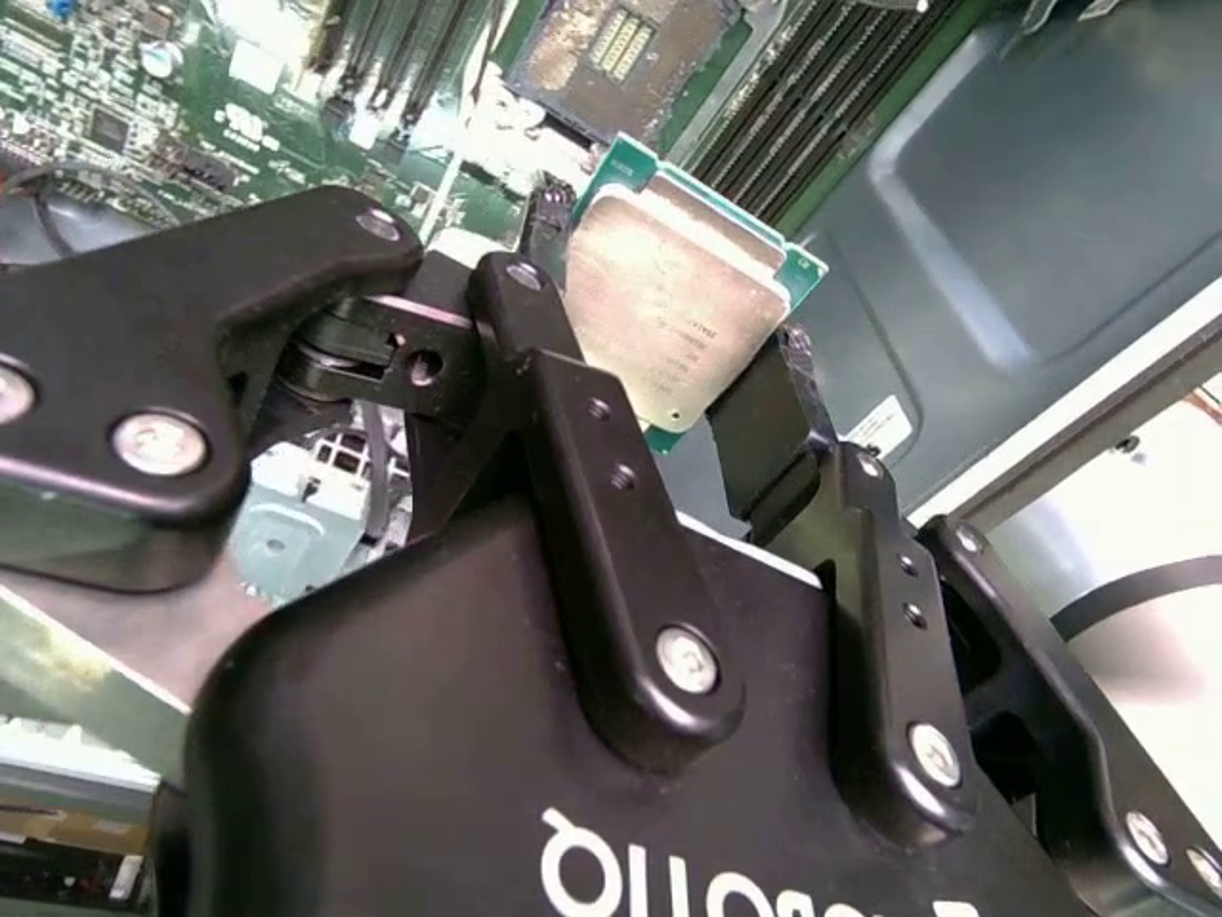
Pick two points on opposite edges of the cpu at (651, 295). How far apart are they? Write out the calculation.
Real size ≈ 4.3 cm
Opposite edges: (571, 239), (747, 362)
Size in the image = √((747 - 571)² + (362 - 239)²) = 215 px
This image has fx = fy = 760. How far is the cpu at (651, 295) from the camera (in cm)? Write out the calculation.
Distance from the camera = focal length · real size / size in the image = 760 · 4.3 / 215 = 15.2 cm
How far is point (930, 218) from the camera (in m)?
0.226
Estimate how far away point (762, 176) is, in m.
0.264
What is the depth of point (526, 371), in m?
0.093
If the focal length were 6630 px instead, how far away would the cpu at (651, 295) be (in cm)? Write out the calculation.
Distance from the camera = focal length · real size / size in the image = 6630 · 4.3 / 215 = 132.6 cm
